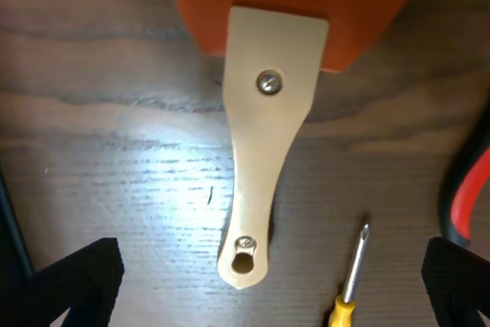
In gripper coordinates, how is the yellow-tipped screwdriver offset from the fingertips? Estimate: 1.6 inches to the right, 3.1 inches down and 2.0 inches forward.
